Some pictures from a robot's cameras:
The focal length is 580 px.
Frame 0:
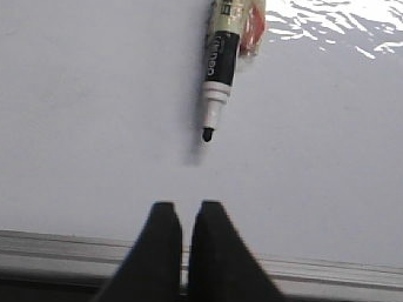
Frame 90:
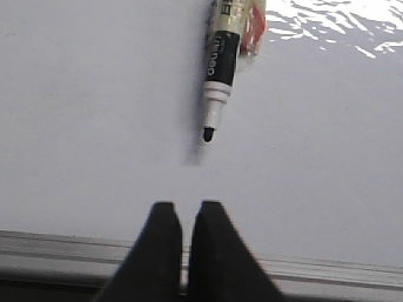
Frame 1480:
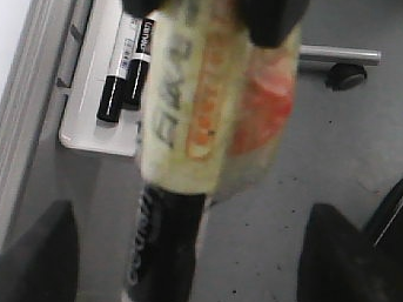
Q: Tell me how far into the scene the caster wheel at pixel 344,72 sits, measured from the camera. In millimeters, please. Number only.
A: 1090
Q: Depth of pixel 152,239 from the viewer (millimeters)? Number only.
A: 113
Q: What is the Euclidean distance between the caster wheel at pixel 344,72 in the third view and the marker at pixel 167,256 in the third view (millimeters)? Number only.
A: 1028
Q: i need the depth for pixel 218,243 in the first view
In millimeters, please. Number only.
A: 97
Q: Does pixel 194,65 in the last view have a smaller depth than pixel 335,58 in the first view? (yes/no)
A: Yes
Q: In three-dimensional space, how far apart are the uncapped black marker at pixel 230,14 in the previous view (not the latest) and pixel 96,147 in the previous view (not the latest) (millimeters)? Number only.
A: 98
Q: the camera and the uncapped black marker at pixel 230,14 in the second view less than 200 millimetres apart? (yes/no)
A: No
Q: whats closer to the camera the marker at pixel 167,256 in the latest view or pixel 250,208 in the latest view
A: marker at pixel 167,256 in the latest view
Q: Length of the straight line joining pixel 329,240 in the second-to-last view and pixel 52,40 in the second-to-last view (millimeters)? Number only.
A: 179
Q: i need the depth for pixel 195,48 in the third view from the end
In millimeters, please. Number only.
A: 317
